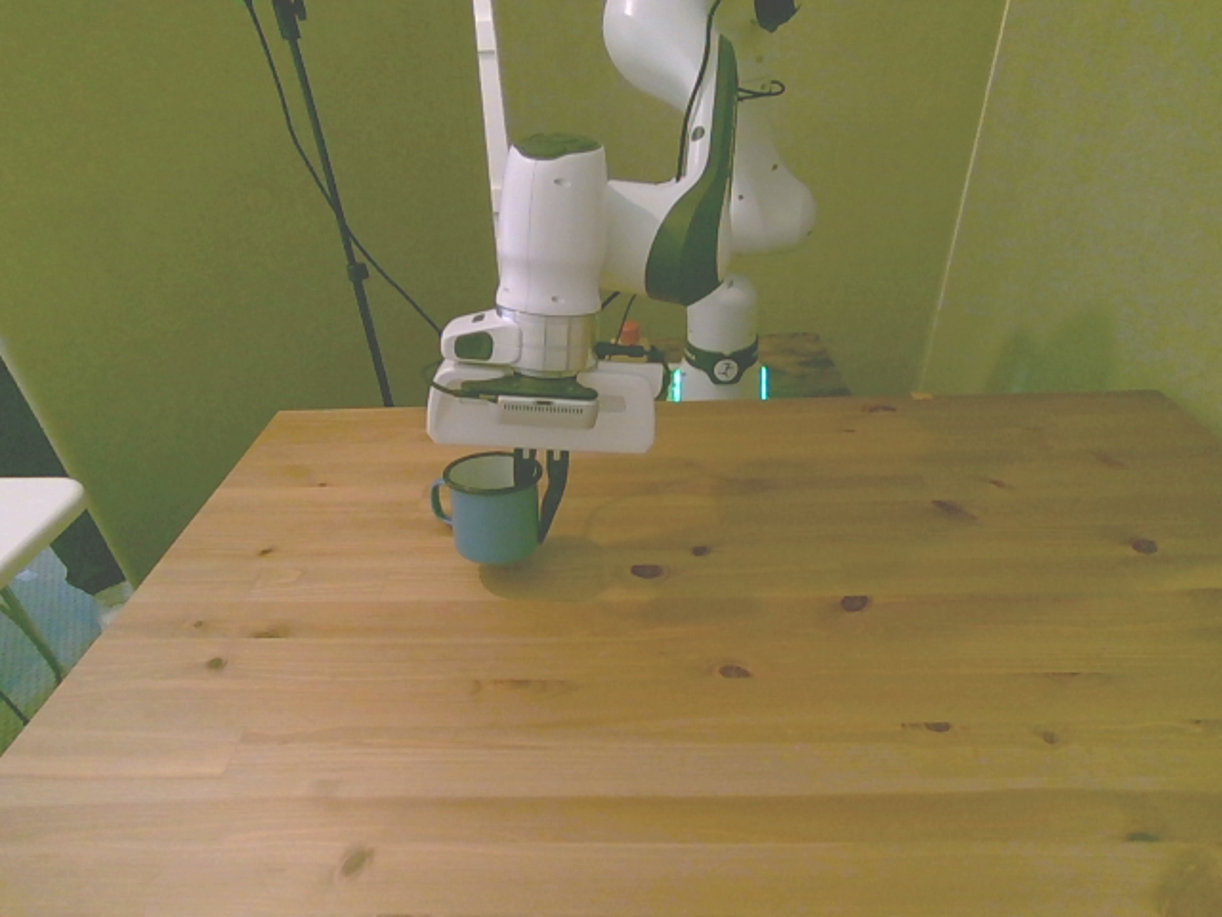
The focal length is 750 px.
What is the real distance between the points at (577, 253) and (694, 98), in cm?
21.2
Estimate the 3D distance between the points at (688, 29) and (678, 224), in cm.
20.0
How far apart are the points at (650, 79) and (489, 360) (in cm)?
32.7
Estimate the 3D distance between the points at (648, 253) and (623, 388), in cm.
11.5
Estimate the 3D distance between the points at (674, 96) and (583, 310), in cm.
26.2
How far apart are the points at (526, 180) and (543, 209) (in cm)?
2.4
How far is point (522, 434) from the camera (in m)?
0.65
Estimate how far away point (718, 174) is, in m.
0.63
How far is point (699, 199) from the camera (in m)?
0.61
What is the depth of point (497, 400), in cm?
64.0
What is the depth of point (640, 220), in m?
0.62
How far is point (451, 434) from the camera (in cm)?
64.7
